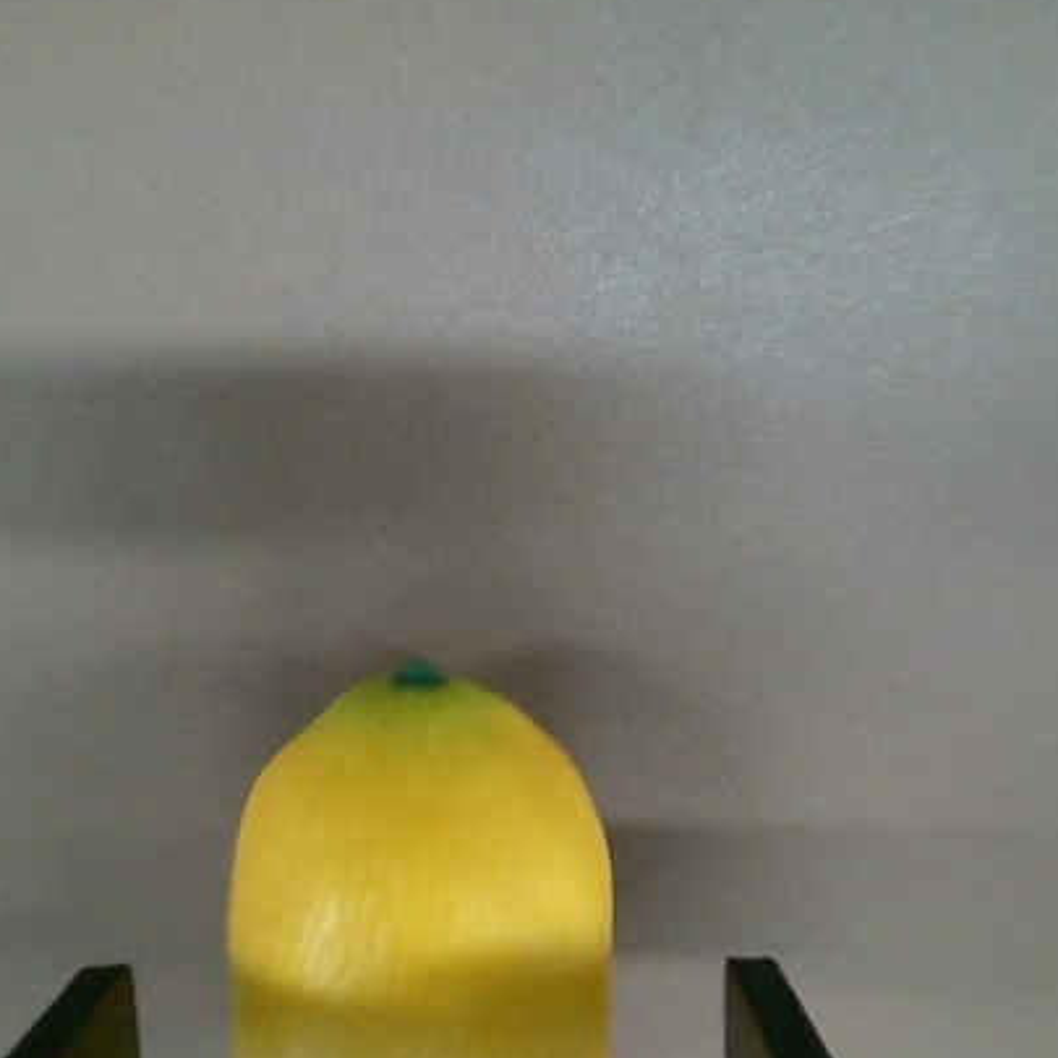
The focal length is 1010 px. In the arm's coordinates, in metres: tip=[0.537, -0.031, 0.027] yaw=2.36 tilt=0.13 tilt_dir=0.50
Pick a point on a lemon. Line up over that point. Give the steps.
Lemon: at (421, 952)
Spot straight below the gripper: (431, 980)
Offset right in the picture ≈ 0.002 m
Offset up in the picture ≈ 0.024 m
Picture right, in the arm's axes = (cos(yaw), sin(yaw)) = (cos(2.36), sin(2.36)) = (-0.710, 0.704)
Picture up, in the arm's axes = (-sin(yaw), cos(yaw)) = (-0.704, -0.710)
Move = offset right * picture right + offset up * picture up = 0.002 * (-0.710, 0.704) + 0.024 * (-0.704, -0.710) = (-0.018, -0.016) m
Goal = tip + move = (0.537, -0.031) + (-0.018, -0.016) = (0.519, -0.047) m
Distance to move = sqrt((-0.018)^2 + (-0.016)^2) = 0.024 m
Already lined up (within 0.02 m)? 0.024 >= 0.02, so no
